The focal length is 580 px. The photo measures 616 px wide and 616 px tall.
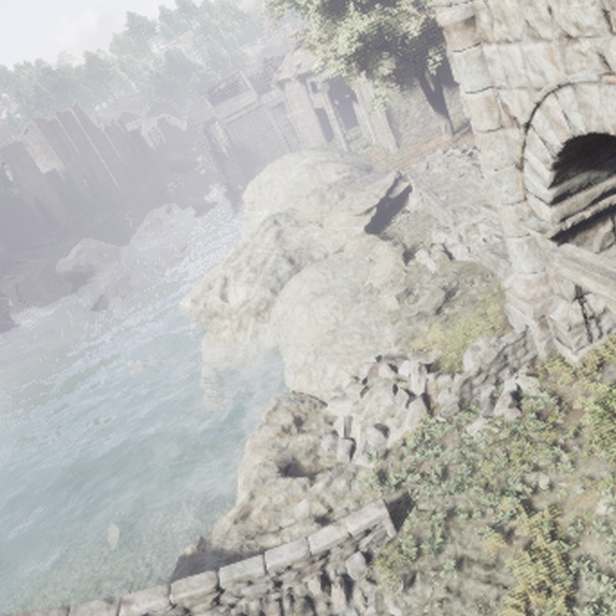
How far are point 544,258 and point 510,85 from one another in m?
3.07

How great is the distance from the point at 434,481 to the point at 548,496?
2.04m

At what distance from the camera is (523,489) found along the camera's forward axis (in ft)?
27.8

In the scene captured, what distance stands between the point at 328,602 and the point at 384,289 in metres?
8.40

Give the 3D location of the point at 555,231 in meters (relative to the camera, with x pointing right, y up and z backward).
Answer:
(3.84, 1.19, -8.37)

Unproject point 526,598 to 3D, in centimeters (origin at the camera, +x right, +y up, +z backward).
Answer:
(291, -382, -740)

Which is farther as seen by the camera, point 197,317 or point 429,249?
point 197,317

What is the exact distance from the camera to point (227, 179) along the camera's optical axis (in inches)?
2424

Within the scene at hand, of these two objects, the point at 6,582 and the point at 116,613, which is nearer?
the point at 116,613

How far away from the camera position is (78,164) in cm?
8027

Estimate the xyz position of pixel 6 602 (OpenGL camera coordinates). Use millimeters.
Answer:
(-7320, -7295, -16152)

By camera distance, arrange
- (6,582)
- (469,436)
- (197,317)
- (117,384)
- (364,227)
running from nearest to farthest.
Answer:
(469,436), (6,582), (364,227), (197,317), (117,384)

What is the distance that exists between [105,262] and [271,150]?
79.1ft

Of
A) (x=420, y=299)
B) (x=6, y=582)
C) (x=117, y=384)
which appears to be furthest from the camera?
(x=117, y=384)

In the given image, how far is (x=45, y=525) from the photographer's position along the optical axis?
1860 cm

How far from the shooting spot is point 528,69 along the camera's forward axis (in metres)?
7.07

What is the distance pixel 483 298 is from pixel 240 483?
22.5 ft

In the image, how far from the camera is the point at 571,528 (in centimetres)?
747

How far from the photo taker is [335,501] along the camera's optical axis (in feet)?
37.7

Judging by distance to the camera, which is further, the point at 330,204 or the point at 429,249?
the point at 330,204

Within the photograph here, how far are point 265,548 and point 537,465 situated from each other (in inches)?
207

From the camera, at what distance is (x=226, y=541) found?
1130 centimetres

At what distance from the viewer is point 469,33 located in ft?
25.9
